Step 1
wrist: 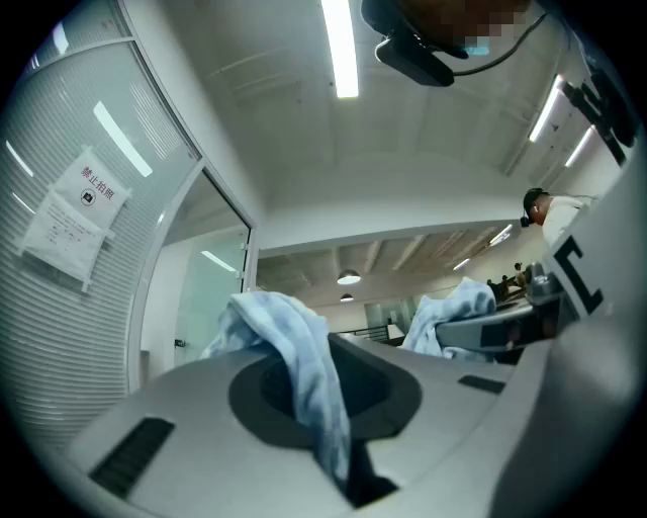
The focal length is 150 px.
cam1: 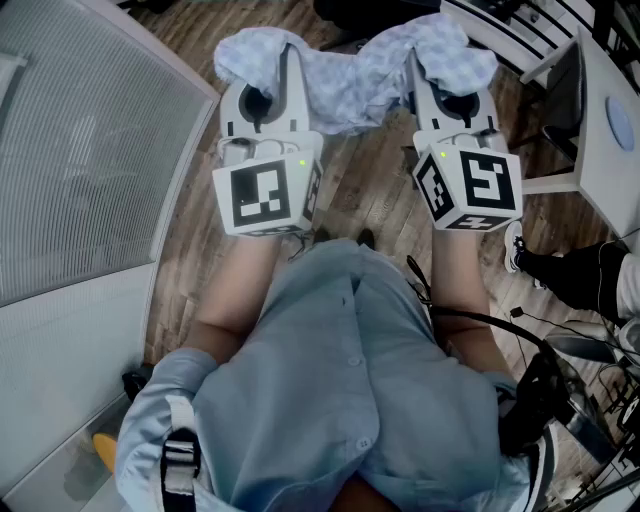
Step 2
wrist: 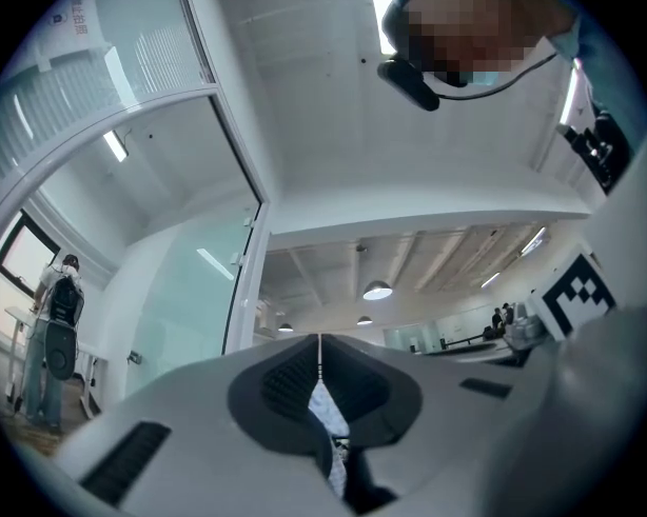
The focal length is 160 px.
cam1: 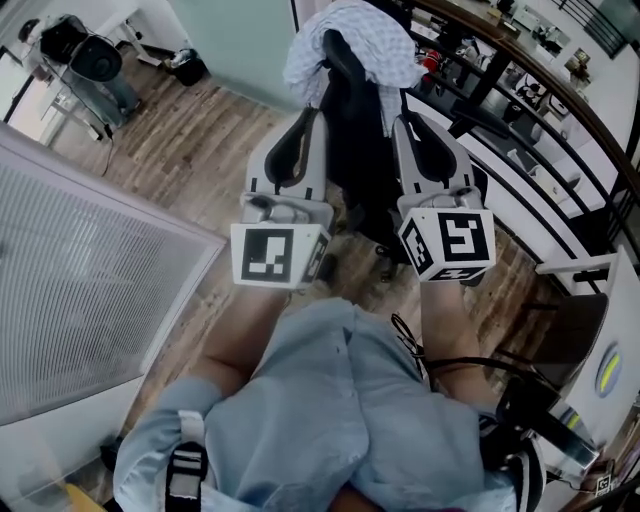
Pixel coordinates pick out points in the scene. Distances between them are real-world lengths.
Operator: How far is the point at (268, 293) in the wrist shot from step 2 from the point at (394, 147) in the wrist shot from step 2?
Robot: Estimated: 5.26 m.
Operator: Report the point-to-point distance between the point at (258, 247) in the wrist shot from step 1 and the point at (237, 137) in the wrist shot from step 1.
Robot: Roughly 1.34 m in a straight line.
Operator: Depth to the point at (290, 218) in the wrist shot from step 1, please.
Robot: The camera is 1.93 m from the point at (290, 218) in the wrist shot from step 1.
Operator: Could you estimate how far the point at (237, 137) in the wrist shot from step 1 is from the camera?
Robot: It's 1.33 m away.
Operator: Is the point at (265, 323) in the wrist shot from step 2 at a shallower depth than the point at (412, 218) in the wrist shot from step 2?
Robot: No.
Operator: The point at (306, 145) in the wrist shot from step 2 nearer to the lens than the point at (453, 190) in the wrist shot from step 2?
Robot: No.
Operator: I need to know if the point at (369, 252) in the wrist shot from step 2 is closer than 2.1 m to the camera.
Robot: No.
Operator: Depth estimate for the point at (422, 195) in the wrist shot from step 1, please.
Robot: Looks like 1.81 m.
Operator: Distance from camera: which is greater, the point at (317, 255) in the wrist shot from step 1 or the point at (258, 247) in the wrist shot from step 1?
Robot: The point at (317, 255) in the wrist shot from step 1 is deeper.
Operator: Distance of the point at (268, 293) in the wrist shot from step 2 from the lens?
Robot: 5.25 m, roughly.
